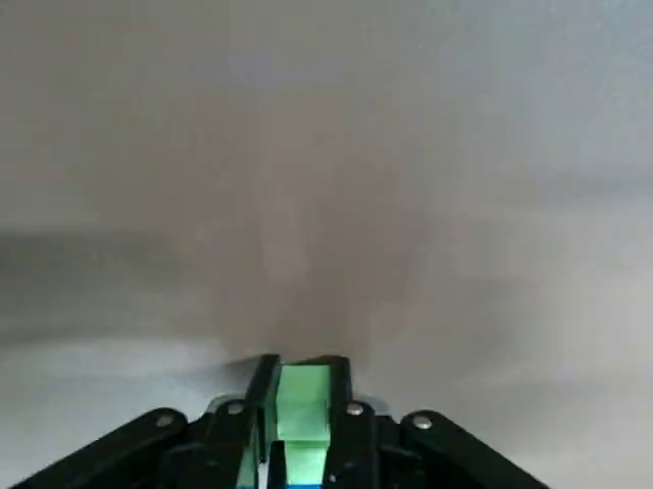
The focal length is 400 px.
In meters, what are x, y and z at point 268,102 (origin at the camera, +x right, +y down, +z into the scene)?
(-0.018, -0.045, 0.121)

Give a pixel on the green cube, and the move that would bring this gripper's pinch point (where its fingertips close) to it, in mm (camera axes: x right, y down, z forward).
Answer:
(303, 397), offset (0, 0, -22)

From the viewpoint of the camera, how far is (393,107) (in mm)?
123

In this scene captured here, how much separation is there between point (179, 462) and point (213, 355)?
6.6cm

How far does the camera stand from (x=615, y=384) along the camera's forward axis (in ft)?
0.547

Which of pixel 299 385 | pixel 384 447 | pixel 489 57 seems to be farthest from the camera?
pixel 299 385

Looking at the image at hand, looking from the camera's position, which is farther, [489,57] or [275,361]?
[275,361]

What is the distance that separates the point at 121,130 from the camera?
12.2 centimetres

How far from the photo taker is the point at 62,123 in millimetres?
120

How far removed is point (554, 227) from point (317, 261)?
0.279 ft

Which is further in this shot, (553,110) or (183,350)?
(183,350)

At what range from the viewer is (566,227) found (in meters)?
0.140

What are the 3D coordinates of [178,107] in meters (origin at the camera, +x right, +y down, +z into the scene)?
(-0.046, -0.044, 0.120)

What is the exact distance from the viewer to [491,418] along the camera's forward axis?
0.170 metres

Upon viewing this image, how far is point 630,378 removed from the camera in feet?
0.544

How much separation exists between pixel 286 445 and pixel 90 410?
0.282 ft

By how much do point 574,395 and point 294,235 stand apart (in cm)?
13.9

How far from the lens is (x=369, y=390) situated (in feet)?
0.530
